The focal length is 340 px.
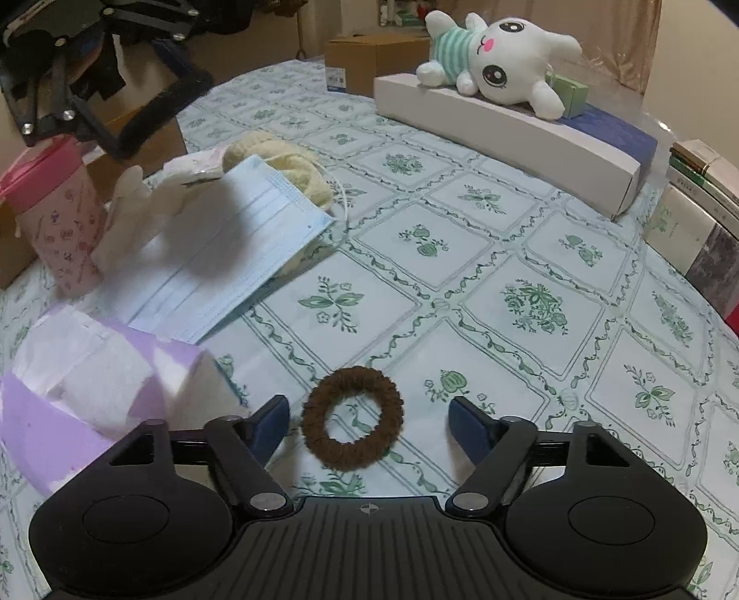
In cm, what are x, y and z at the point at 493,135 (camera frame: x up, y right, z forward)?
(20.4, 14.0, 32.6)

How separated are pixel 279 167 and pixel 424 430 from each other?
224 millimetres

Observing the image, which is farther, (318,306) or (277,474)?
(318,306)

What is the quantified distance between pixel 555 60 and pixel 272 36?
5.260 ft

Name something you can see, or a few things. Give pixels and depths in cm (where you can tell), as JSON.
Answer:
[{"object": "brown hair tie", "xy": [353, 417]}, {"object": "white plush bunny", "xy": [499, 64], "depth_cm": 27.8}, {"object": "purple-and-white tissue pack", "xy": [93, 396], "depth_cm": 8.8}, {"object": "blue face mask", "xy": [230, 258], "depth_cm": 22.2}, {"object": "long white box", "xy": [508, 120], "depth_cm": 30.3}, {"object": "patterned tablecloth", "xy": [530, 258], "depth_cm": 23.8}]

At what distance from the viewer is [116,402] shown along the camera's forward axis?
0.084 m

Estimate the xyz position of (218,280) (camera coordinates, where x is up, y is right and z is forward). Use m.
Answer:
(0.026, -0.102, 0.220)

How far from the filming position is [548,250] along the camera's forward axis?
0.794ft

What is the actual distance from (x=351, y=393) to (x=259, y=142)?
222 mm

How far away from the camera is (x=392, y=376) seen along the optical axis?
184 mm

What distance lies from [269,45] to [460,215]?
170.0 centimetres

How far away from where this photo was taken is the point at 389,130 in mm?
395

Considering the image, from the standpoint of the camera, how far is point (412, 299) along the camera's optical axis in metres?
0.218

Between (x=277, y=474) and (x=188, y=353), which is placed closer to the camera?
(x=188, y=353)

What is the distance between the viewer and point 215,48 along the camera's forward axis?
3.678 ft

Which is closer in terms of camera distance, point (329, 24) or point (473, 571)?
point (473, 571)

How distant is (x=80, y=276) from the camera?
23.3 centimetres

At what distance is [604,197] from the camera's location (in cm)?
26.6
